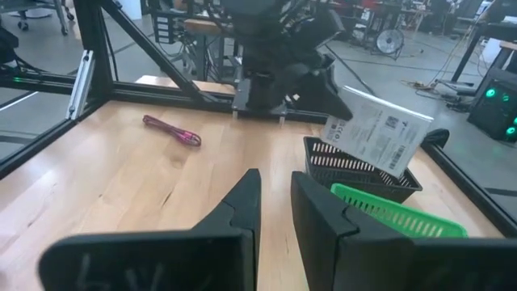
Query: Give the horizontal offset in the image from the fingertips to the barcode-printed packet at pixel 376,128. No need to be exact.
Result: right by 15 centimeters
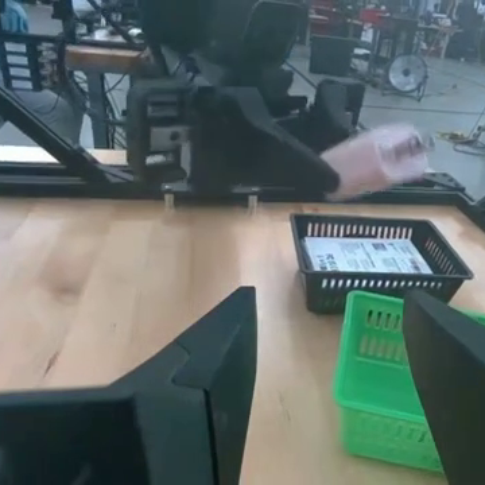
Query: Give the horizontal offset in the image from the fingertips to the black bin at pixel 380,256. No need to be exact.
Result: right by 6 centimeters
